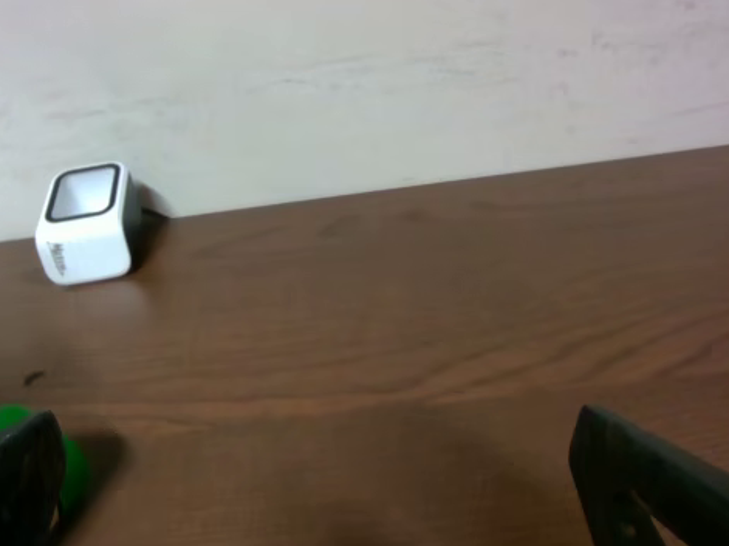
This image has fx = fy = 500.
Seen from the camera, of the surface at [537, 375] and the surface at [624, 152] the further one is the surface at [624, 152].
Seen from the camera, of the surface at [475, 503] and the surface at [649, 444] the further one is the surface at [475, 503].
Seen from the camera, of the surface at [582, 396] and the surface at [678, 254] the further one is the surface at [678, 254].
